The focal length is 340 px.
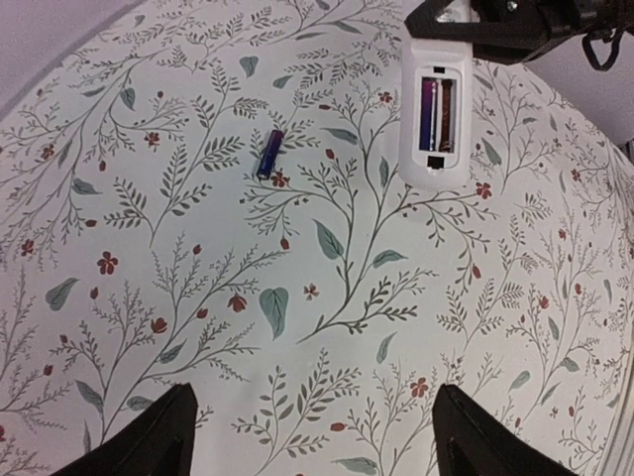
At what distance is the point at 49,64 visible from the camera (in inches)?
10.63

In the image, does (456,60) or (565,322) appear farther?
(565,322)

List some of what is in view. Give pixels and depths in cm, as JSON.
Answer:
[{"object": "tabletop", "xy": [199, 328], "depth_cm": 20.6}, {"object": "loose battery", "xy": [269, 153], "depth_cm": 24.8}, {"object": "remote", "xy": [436, 110], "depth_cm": 18.3}]

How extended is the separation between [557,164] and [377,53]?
0.786 feet

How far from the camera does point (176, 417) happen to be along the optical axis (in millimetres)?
78

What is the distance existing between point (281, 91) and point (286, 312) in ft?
0.629

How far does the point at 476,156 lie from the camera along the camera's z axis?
29.2cm

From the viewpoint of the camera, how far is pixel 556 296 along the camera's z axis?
25.3cm

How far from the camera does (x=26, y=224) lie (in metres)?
0.208

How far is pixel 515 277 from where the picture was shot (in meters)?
0.252

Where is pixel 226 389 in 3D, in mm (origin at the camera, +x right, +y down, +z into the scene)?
(-56, 99, 195)

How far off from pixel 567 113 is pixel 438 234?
0.319m

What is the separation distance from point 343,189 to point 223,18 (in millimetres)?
249

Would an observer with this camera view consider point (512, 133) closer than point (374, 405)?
No

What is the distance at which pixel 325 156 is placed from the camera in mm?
266

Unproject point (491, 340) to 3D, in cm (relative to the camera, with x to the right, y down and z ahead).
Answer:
(13.8, 8.4, 23.0)

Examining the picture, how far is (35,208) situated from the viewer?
214 millimetres

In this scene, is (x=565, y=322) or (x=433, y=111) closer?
(x=433, y=111)
